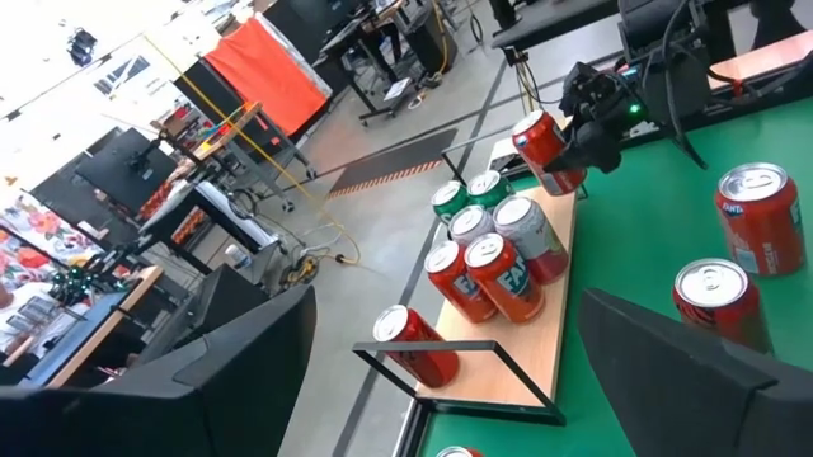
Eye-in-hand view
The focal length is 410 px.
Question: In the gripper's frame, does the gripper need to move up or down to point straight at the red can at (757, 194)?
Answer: Down.

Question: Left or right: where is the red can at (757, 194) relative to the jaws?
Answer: Right.

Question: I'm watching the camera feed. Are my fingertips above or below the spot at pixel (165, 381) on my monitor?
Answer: Above.

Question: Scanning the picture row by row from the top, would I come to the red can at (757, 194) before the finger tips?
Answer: Yes.

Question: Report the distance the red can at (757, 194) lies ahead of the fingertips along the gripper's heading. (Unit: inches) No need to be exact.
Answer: Around 12 inches.

